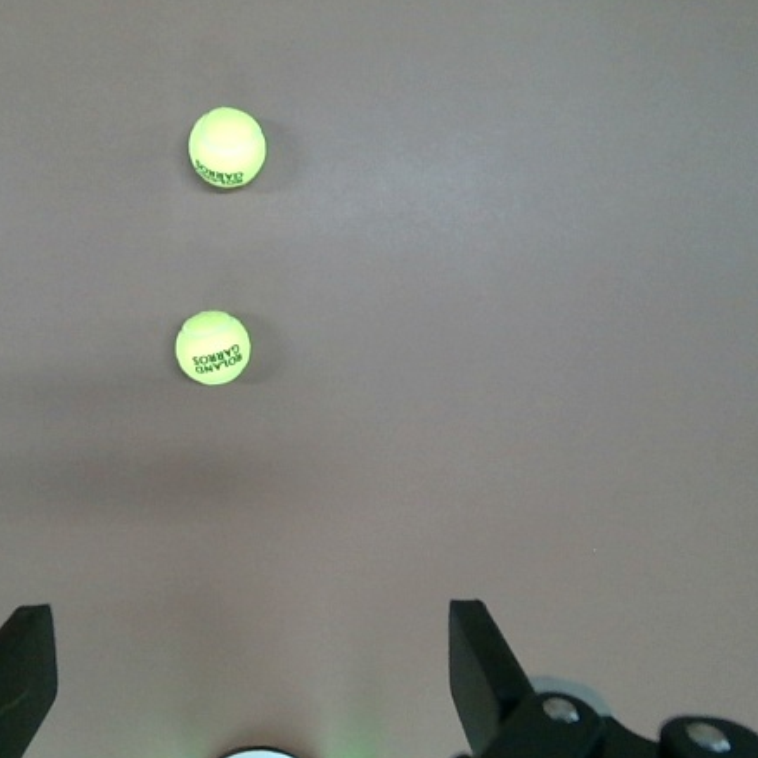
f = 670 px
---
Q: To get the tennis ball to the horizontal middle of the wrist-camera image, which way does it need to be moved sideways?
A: Right
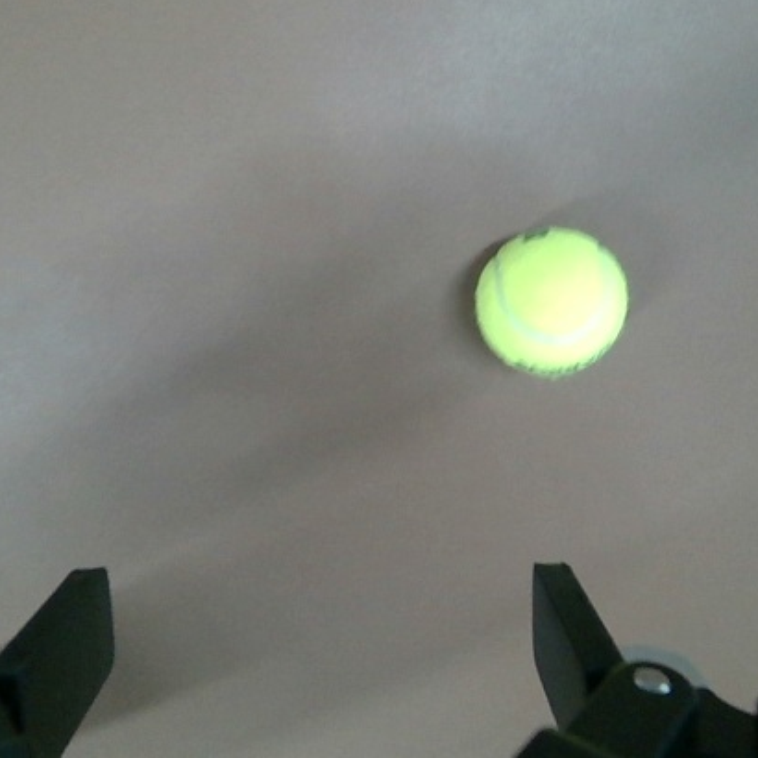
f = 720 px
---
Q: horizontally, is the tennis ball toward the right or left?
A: Right
